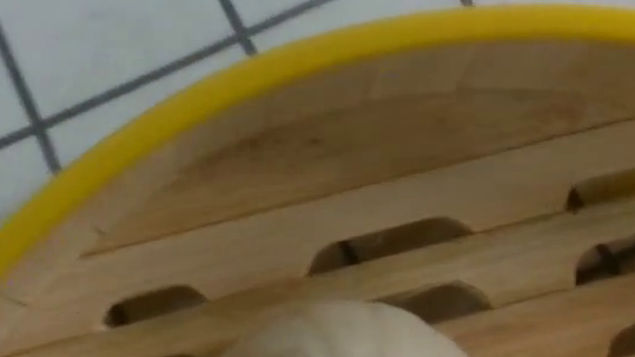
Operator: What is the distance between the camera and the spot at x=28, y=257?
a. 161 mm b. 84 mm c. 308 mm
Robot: a. 161 mm
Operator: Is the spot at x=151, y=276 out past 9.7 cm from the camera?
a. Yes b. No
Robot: a. Yes
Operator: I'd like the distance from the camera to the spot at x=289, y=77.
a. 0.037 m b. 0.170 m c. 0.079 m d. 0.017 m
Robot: b. 0.170 m
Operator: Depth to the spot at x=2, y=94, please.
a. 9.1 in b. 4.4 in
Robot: a. 9.1 in
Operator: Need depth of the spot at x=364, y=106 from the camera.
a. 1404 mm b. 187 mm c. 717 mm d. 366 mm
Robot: b. 187 mm
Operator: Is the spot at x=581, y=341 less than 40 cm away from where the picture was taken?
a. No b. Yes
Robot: b. Yes
